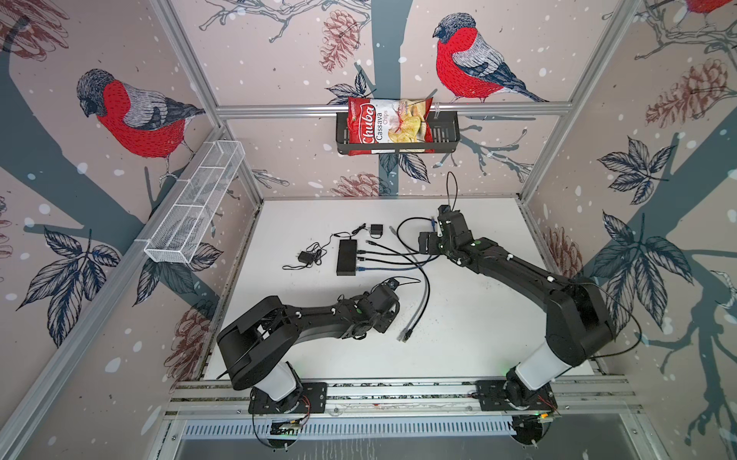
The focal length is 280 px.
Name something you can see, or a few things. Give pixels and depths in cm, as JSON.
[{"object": "red cassava chips bag", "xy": [369, 120], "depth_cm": 90.7}, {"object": "grey ethernet cable", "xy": [400, 333], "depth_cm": 85.7}, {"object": "aluminium base rail", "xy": [581, 400], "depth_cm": 74.3}, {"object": "white wire mesh shelf", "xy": [195, 201], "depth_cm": 80.8}]
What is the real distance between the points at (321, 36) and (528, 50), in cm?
63.4
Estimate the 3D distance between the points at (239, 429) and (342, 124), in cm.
91.6
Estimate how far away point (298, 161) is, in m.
1.154
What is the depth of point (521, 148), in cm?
110.8
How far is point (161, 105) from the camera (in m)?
0.757
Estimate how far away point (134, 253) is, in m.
0.616
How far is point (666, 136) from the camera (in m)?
0.649
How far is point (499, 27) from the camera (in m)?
0.822
